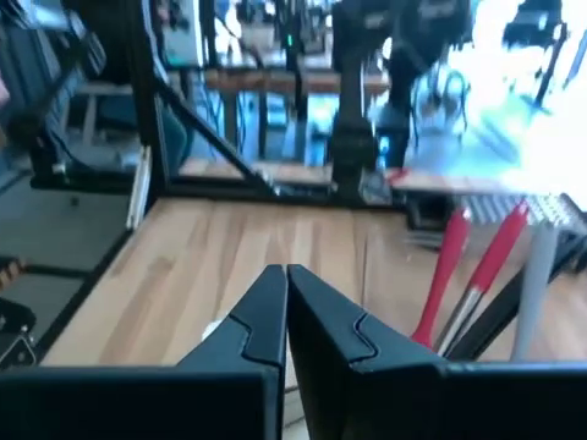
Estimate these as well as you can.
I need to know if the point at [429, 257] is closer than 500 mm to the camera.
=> No.
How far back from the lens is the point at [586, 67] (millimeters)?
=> 4081 mm.
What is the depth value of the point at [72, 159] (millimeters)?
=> 789 mm.
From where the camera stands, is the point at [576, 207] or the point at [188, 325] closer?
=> The point at [188, 325].
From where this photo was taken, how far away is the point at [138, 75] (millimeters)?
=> 637 mm.
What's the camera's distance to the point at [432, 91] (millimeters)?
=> 3295 mm.
